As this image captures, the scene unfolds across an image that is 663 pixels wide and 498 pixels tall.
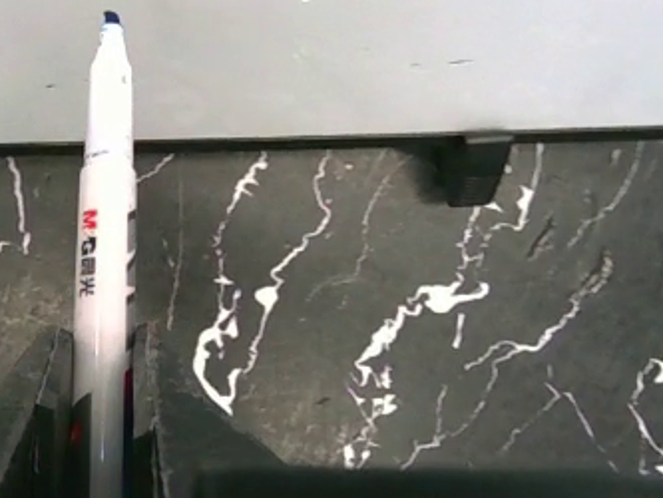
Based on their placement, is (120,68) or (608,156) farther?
(608,156)

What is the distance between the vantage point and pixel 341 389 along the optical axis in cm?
29.1

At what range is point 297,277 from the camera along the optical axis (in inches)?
11.16

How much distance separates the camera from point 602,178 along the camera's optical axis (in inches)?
11.69

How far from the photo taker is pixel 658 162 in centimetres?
29.9

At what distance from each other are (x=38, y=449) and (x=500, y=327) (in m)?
0.223

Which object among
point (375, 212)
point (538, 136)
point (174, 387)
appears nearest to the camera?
point (174, 387)

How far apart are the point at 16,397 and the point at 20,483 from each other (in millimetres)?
25

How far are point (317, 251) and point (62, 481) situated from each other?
178 mm

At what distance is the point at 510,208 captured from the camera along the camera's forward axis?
0.293 metres

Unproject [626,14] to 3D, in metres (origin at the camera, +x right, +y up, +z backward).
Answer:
(0.066, 0.054, -0.218)

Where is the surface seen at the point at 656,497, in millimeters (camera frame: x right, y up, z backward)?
(12, -10, -37)

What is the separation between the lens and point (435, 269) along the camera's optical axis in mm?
291

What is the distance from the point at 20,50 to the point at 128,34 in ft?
0.091

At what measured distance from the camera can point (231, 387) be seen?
0.933 feet

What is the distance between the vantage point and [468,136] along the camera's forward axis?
25.1 centimetres

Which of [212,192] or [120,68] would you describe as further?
[212,192]

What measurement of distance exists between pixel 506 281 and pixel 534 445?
2.20 inches

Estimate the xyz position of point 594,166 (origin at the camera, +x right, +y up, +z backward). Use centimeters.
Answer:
(8.1, 2.6, -29.6)

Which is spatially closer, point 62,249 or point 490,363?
point 62,249

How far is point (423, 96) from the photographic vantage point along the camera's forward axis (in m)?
0.237

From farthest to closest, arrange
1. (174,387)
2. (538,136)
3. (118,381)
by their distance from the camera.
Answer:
(538,136) > (118,381) > (174,387)

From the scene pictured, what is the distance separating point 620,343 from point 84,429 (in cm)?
22.2
